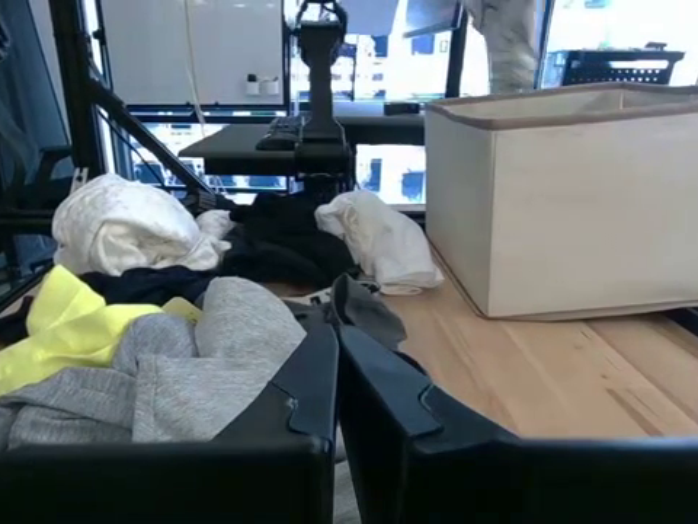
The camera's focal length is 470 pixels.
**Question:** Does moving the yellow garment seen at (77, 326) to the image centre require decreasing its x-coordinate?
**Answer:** No

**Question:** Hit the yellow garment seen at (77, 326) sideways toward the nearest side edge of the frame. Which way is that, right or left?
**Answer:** Left

